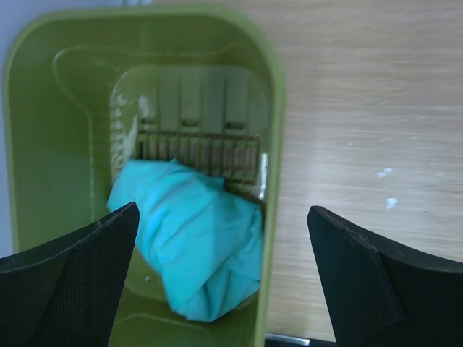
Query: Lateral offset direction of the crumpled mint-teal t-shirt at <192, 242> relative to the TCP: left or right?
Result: Left.
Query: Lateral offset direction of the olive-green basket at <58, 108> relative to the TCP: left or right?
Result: Left.
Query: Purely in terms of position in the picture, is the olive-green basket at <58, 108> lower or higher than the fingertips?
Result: Higher.
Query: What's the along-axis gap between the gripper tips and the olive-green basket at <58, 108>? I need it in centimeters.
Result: 18.7 cm.
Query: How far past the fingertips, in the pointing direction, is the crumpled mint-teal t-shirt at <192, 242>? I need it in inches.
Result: 3.3 in.
